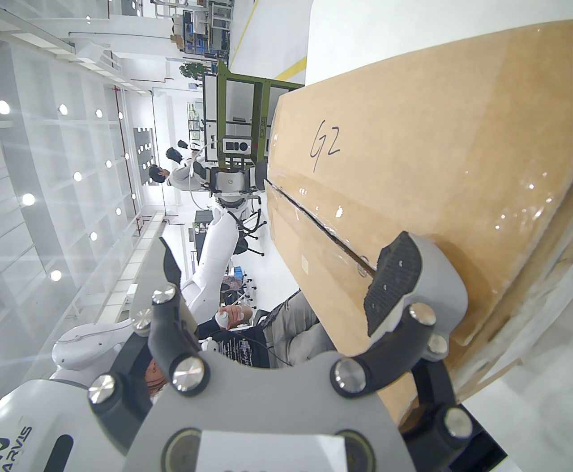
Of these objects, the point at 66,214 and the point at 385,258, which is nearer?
the point at 385,258

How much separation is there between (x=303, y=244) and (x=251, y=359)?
910 mm

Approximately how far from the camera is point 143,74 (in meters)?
5.365

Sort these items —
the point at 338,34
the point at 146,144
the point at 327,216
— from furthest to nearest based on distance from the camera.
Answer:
the point at 146,144 → the point at 338,34 → the point at 327,216

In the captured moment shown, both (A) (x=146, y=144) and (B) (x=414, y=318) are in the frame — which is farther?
(A) (x=146, y=144)

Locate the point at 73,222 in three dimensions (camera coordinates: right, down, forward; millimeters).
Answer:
(-4379, -116, 4352)

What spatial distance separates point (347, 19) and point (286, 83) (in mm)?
1281

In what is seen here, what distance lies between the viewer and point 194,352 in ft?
0.213

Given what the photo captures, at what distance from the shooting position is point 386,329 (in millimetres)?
71

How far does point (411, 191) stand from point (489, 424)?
315 mm

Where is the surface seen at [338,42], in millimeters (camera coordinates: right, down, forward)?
(125, -389, 422)

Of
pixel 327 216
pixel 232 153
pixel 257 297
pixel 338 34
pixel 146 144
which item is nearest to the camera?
pixel 327 216

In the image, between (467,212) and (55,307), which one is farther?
(55,307)

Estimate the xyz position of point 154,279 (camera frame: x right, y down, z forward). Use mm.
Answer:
(-52, 22, 88)

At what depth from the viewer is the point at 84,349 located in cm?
41.3

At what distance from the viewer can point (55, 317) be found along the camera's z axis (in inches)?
149.55

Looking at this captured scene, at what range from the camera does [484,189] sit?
0.076 meters

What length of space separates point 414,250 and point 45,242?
5.750m

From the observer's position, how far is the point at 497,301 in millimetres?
71

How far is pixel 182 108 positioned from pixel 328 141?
6.941 m

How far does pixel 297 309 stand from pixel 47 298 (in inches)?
206.83

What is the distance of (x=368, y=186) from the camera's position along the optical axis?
136 millimetres

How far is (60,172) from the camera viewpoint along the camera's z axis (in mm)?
4081
